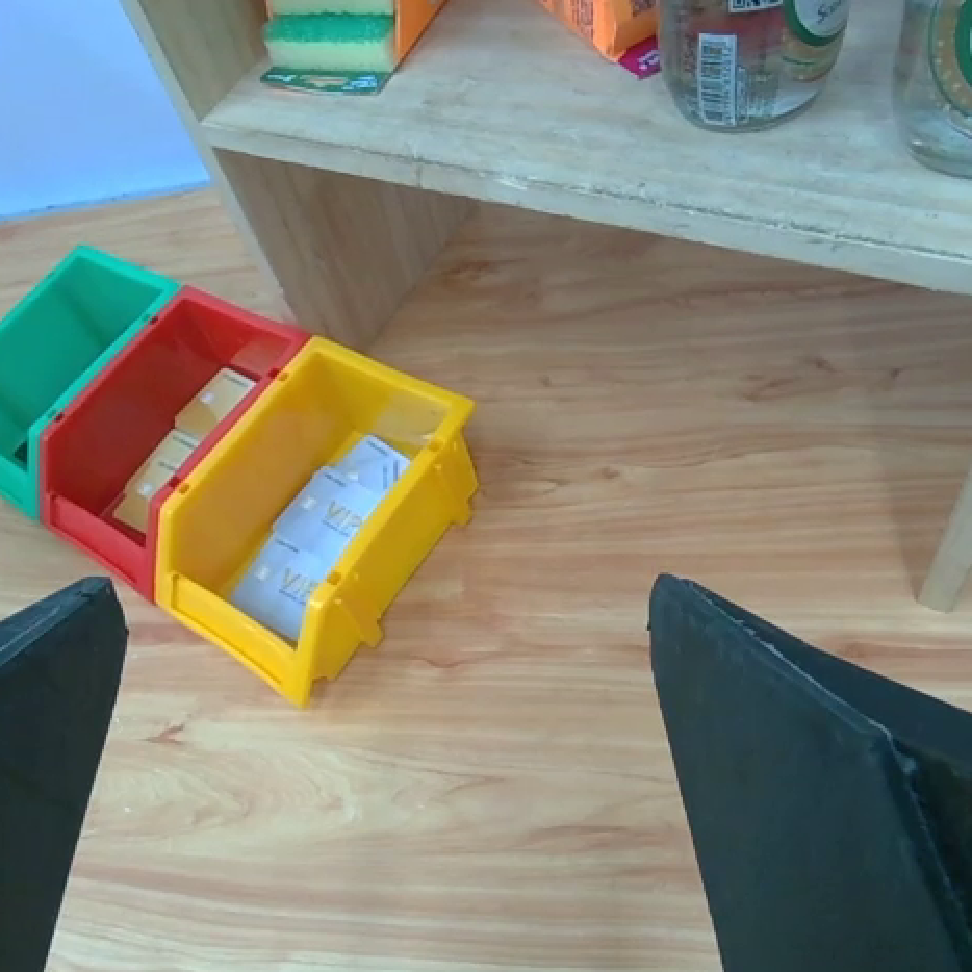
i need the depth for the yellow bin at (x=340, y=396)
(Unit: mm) 548 millimeters.
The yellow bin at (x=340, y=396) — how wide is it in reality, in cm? 18.0 centimeters.
